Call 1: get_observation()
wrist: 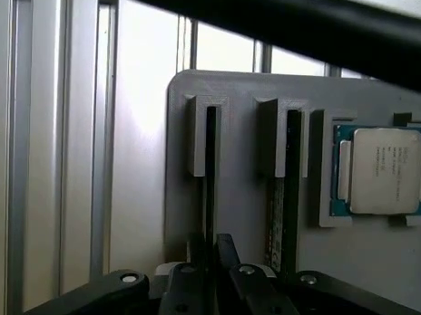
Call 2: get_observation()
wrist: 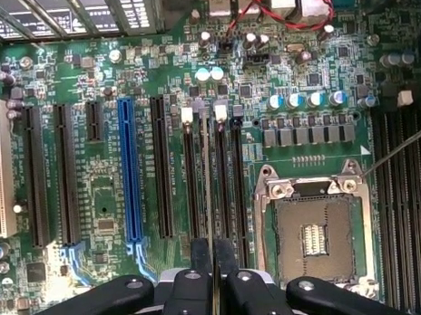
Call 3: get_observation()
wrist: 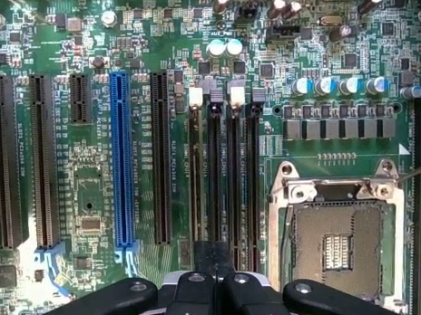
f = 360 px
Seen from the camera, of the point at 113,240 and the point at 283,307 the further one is the point at 113,240.
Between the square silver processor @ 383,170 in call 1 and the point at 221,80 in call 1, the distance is 91 millimeters.
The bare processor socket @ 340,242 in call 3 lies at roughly 204 millimeters from the camera.
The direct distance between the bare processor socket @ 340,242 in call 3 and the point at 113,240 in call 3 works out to 125 millimeters.
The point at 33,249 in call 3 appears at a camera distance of 188 millimeters.
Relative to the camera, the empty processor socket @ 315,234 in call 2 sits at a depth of 239 millimeters.
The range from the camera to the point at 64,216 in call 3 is 190 millimeters.
